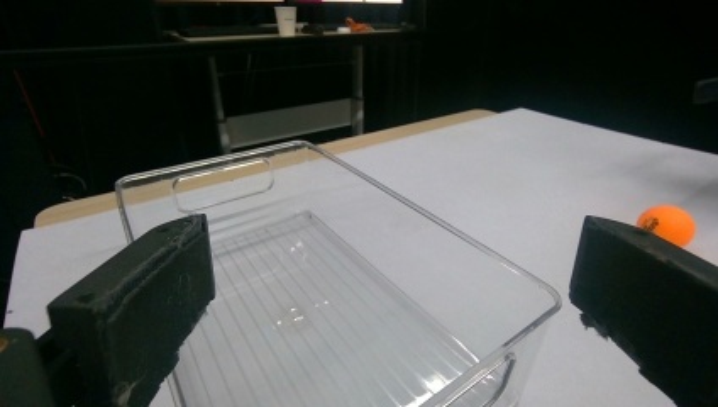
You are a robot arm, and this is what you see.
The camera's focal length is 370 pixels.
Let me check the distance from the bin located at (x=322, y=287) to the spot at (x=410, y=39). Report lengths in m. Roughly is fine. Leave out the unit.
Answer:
1.4
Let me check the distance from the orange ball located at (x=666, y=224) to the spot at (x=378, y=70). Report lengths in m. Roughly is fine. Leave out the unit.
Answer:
2.1
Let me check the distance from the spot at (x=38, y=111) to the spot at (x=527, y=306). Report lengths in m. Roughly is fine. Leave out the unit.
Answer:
1.6
